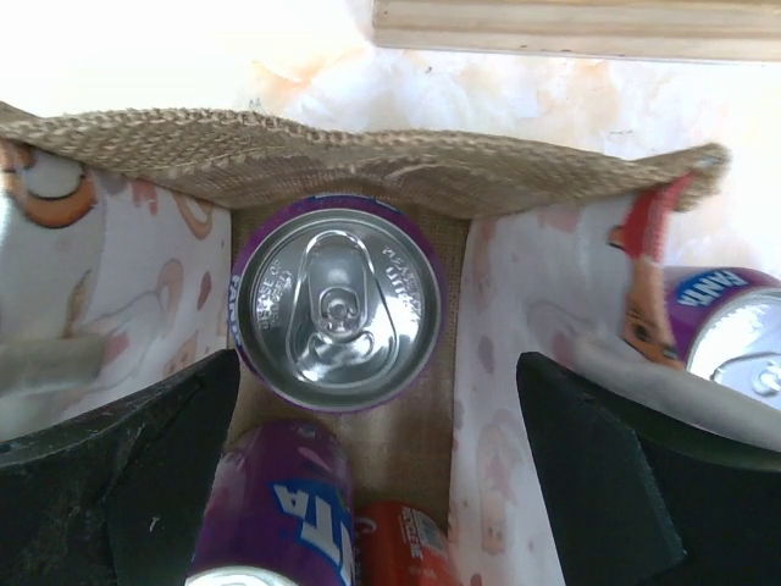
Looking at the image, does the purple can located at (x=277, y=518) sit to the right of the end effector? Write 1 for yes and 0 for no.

0

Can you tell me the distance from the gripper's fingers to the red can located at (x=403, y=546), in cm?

10.8 cm.

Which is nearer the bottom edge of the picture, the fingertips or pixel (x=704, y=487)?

Pixel (x=704, y=487).

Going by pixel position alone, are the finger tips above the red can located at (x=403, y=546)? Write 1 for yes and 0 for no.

1.

